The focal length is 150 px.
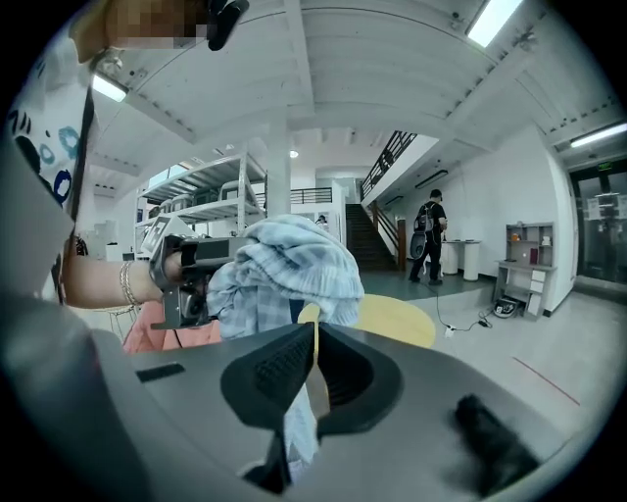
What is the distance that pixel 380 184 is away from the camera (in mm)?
4377

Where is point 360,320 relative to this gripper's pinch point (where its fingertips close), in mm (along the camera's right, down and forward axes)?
(194, 240, 483)

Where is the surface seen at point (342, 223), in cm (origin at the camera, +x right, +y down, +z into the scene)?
(61.7, -69.5, 345.6)

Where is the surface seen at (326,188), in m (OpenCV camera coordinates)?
(0.514, -3.225, 7.142)

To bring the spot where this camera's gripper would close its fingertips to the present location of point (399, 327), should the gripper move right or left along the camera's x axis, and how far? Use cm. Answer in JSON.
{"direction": "right", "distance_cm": 32.9}

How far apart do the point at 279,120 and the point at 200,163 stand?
6292mm

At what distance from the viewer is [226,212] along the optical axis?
1.50 meters

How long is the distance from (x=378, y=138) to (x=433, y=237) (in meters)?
6.78

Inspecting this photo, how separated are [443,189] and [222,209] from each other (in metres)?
4.56

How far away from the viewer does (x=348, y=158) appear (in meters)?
6.76

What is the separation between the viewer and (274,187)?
1.54m

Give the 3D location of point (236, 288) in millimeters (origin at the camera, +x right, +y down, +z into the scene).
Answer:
(-87, 40, 146)

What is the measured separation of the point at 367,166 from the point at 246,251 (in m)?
8.44

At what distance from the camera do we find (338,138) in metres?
6.25

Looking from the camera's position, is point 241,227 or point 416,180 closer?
point 241,227

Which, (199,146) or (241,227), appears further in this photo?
(199,146)

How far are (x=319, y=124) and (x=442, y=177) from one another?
11.164ft

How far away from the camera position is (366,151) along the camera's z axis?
6.67m

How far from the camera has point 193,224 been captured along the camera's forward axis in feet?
6.14

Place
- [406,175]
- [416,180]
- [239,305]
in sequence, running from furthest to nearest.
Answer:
[416,180] → [406,175] → [239,305]

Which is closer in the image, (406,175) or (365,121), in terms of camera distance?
(365,121)

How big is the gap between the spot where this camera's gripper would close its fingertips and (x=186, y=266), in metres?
0.15

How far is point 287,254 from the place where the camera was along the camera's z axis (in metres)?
0.13

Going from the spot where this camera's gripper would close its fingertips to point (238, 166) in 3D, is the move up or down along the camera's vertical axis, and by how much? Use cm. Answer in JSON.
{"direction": "up", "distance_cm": 92.3}

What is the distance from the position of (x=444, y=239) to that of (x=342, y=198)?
8.496 ft

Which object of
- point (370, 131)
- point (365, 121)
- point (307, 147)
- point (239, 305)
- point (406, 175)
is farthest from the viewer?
point (307, 147)

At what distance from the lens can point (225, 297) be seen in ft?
0.47
